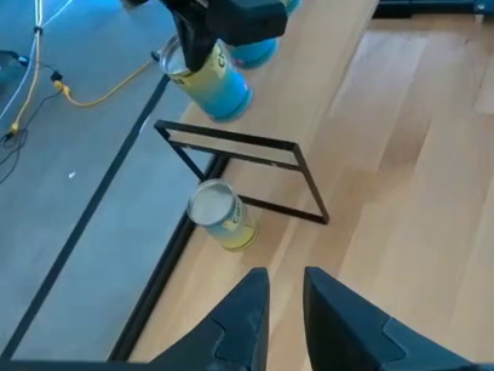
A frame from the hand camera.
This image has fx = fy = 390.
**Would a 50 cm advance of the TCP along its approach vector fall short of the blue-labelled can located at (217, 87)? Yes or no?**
No.

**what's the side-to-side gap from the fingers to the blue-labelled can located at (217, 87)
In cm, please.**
Left 4.5 cm.

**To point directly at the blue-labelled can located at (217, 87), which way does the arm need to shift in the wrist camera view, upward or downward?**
Up.

